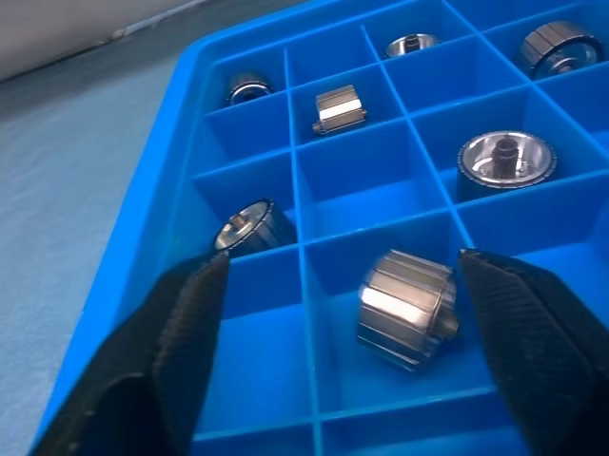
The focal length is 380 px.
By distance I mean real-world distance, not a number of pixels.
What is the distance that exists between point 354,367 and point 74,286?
176 millimetres

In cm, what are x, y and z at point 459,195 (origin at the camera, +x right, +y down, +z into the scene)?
(6.7, -1.5, 16.0)

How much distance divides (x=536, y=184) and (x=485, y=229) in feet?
0.085

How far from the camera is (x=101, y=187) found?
0.934 feet

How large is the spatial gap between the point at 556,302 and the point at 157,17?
1.966 ft

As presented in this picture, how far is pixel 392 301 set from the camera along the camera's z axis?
0.372 feet

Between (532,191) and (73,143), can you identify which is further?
(73,143)

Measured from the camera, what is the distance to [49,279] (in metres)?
0.228

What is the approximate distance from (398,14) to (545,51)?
9.3cm

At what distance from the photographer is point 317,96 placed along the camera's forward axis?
201 millimetres

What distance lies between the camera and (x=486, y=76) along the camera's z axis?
18.9 centimetres

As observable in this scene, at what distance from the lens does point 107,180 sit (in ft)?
0.946

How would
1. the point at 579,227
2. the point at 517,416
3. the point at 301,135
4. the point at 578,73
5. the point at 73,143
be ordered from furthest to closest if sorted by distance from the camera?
the point at 73,143 → the point at 301,135 → the point at 578,73 → the point at 579,227 → the point at 517,416

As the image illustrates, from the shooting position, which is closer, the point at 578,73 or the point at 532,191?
the point at 532,191

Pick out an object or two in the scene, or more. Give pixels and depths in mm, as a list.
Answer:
- faceted metal roller (408, 307): 111 mm

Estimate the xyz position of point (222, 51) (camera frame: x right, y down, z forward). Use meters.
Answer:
(-0.055, -0.119, 0.247)

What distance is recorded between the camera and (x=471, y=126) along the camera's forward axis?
0.164m

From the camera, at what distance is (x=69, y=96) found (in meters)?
0.443
